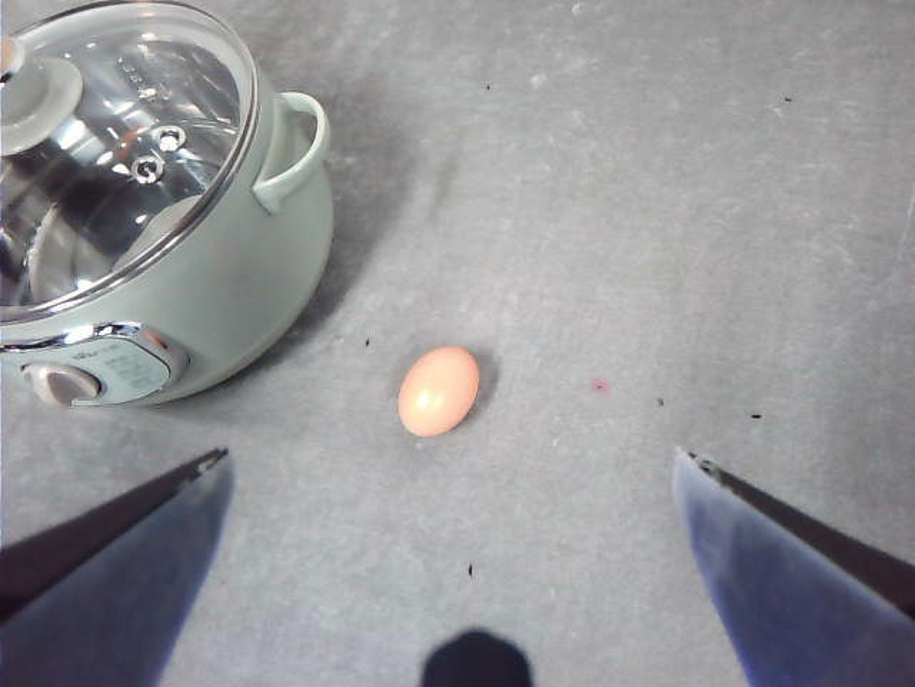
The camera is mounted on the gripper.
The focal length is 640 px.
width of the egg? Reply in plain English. Roughly 4.8 centimeters.
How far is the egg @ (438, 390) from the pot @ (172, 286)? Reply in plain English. Around 15.4 centimeters.
